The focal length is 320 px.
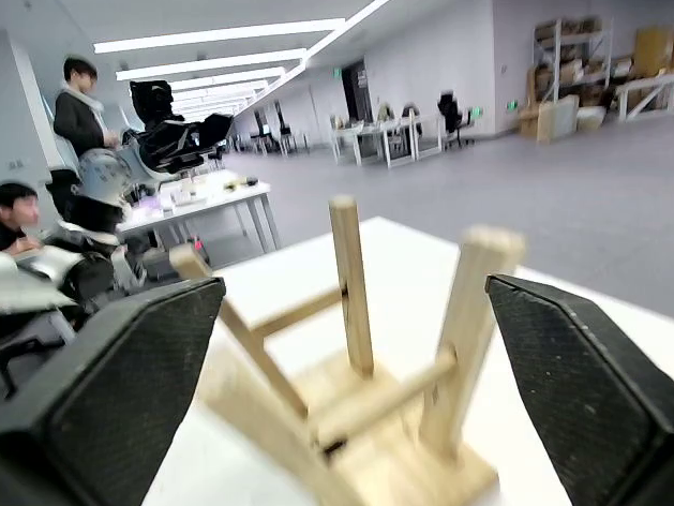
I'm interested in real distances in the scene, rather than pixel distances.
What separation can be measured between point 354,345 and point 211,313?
28.8 cm

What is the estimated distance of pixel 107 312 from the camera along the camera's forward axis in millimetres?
66

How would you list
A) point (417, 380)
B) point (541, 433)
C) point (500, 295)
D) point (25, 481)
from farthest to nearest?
point (417, 380)
point (500, 295)
point (541, 433)
point (25, 481)

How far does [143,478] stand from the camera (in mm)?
62

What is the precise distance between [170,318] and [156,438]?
25mm

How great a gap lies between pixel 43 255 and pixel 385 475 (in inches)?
18.48

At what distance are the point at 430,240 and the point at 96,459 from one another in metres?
0.747

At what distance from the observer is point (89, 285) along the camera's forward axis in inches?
17.67

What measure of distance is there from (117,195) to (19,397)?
519 mm

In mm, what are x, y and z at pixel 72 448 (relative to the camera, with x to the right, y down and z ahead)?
(-40, 29, 48)

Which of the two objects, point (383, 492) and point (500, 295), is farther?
point (383, 492)

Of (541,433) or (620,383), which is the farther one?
(541,433)

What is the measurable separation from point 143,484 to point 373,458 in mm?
269

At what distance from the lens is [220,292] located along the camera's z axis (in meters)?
0.107

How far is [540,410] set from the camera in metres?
0.072

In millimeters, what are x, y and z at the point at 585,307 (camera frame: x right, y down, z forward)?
(50, 11, 64)

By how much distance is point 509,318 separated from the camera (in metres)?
0.088

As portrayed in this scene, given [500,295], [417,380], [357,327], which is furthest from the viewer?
[357,327]

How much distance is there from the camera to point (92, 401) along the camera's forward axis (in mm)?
52

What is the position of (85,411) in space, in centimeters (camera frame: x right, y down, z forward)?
(-3.9, 2.5, 5.1)

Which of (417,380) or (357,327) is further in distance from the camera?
(357,327)

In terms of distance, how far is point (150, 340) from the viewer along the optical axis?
6.7 cm

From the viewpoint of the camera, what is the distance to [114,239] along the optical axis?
0.502 meters
